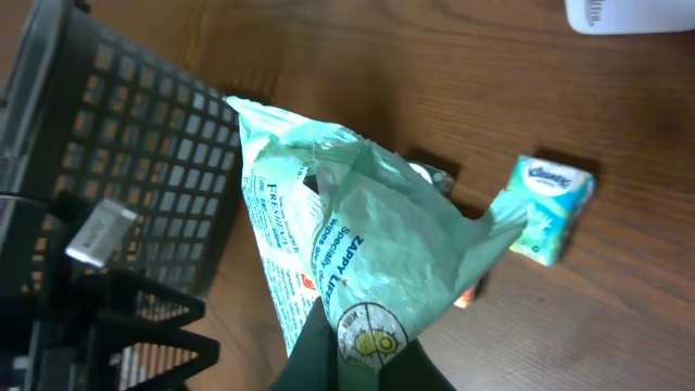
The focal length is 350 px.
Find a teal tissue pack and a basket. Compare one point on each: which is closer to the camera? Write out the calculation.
Teal tissue pack: at (548, 206), depth ≈ 26.0 cm
Basket: at (141, 163), depth ≈ 42.4 cm
Depths: 26.0 < 42.4
Closer to the camera: teal tissue pack
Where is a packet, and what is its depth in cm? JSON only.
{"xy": [358, 250], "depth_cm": 7.5}
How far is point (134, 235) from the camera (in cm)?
44.6
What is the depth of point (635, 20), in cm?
25.9
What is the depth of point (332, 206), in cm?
8.1
